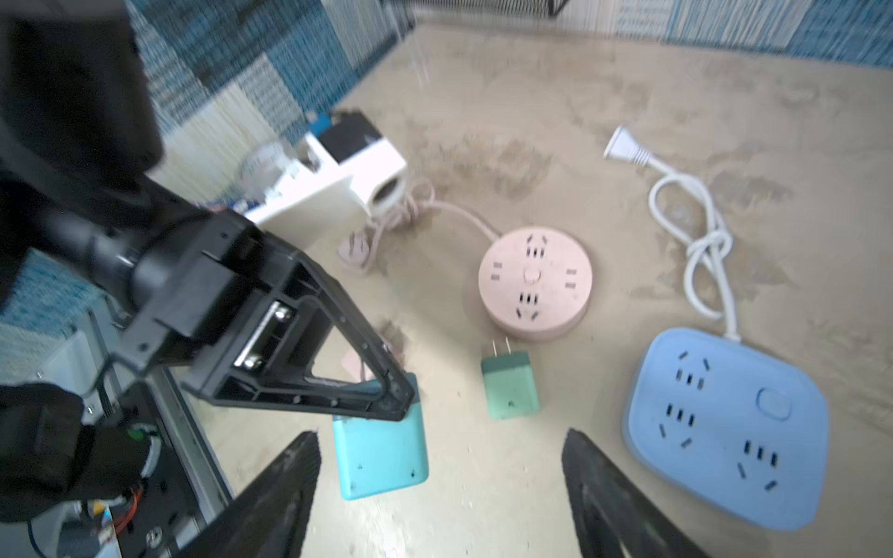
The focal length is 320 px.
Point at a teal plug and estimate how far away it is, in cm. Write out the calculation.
Location: (509, 386)
Edges: (484, 382), (533, 373)
Apparent size = sqrt((533 - 484)^2 + (382 - 373)^2) = 50 px
True size: about 4.0 cm
Depth = focal length * true size / apparent size = 320 * 4.0 / 50 = 25.6 cm
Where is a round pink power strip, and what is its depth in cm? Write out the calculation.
Location: (535, 275)
Edges: (478, 283), (592, 283)
Apparent size = 592 - 478 = 114 px
True size: about 9.8 cm
Depth = focal length * true size / apparent size = 320 * 9.8 / 114 = 27.5 cm
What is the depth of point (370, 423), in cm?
14.3
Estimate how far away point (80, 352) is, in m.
0.462
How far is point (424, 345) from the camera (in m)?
0.317
